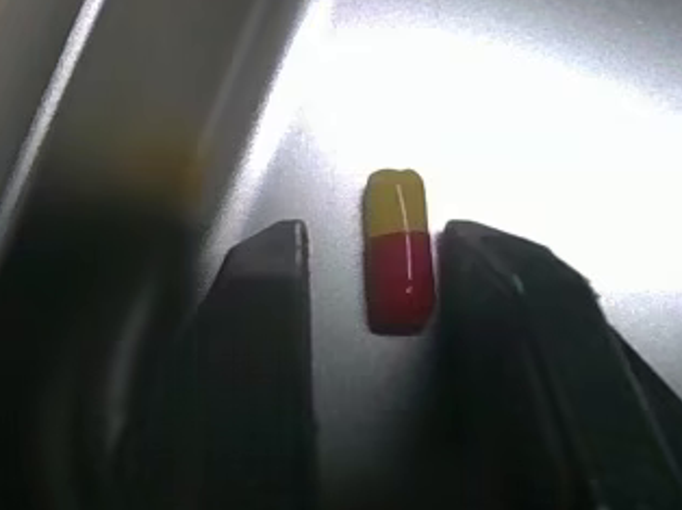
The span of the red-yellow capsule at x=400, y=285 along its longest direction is 2.0 cm.
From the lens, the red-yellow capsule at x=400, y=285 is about 10.2 cm away.
